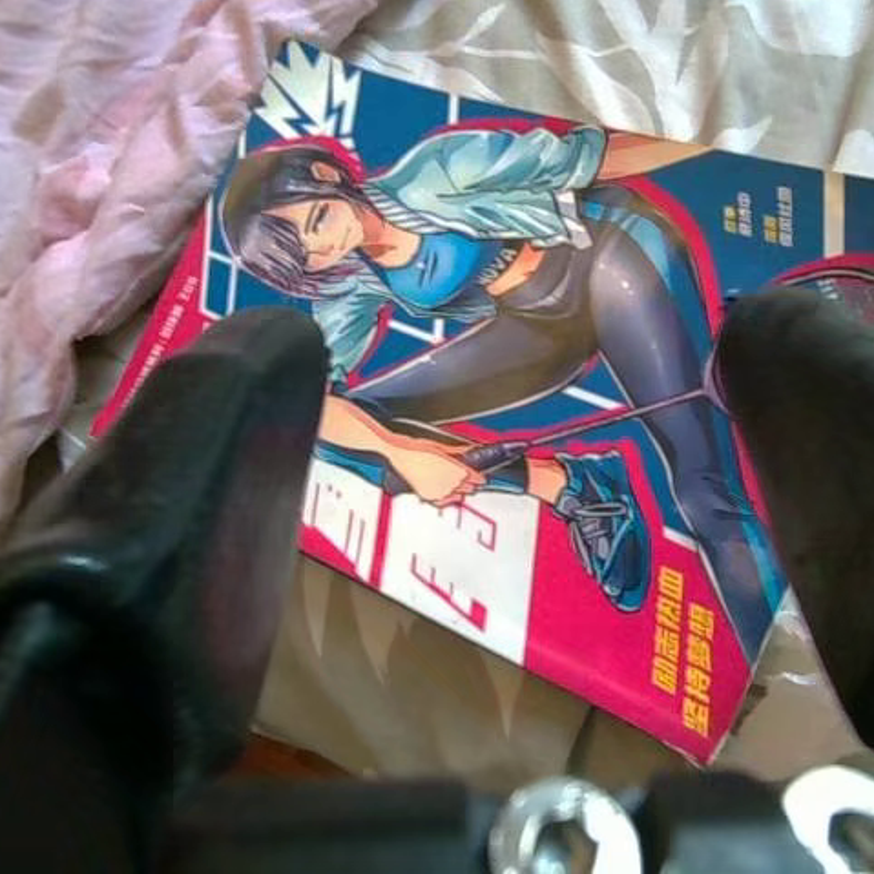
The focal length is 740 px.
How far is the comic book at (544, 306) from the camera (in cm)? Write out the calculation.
True size ≈ 14.7 cm
Endpoints: (399, 601), (629, 134)
Apparent size = sqrt((629 - 399)^2 + (601 - 134)^2) = 521 px
Distance from the camera = focal length * true size / apparent size = 740 * 14.7 / 521 = 20.9 cm
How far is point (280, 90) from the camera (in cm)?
24.4
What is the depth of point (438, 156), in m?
0.23
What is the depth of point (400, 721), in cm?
21.2
